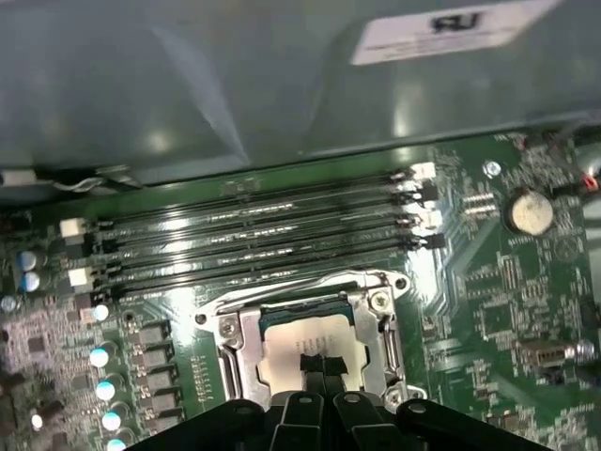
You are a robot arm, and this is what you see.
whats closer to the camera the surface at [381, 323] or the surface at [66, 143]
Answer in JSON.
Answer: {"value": "surface at [66, 143]"}
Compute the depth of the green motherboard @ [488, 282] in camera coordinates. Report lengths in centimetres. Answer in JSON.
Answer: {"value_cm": 18.1}
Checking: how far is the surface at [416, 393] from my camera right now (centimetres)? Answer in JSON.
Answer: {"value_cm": 18.0}
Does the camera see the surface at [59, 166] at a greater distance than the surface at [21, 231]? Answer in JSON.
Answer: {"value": false}
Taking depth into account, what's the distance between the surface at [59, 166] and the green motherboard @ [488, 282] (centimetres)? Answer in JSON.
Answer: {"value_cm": 19.1}
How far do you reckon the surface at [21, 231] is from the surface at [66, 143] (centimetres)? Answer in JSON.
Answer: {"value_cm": 9.0}
